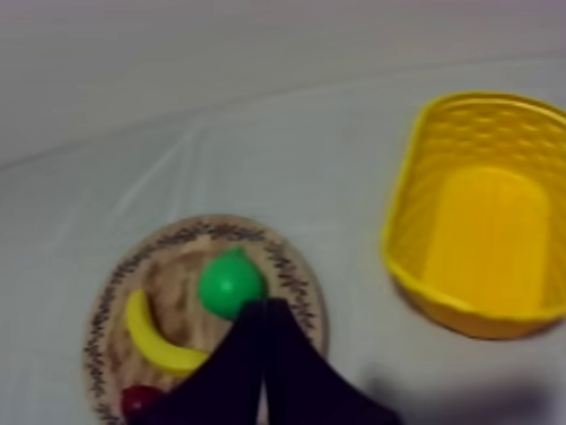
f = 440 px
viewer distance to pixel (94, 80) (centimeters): 61.3
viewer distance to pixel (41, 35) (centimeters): 54.1
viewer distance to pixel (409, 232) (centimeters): 38.7
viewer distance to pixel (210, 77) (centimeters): 60.1
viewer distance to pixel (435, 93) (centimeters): 52.9
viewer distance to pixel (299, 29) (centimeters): 53.2
